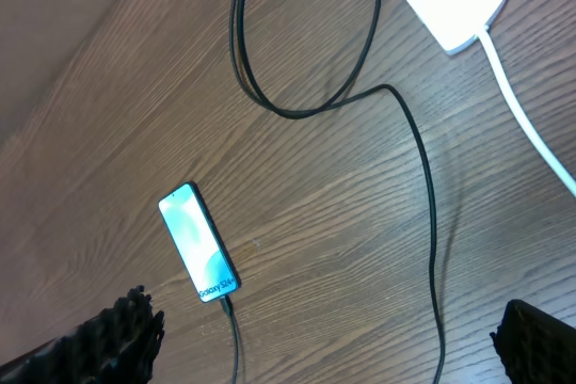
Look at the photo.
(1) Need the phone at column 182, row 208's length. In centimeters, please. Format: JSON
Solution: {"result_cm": 15.8}
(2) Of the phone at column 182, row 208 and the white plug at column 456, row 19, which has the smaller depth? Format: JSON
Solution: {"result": "white plug"}
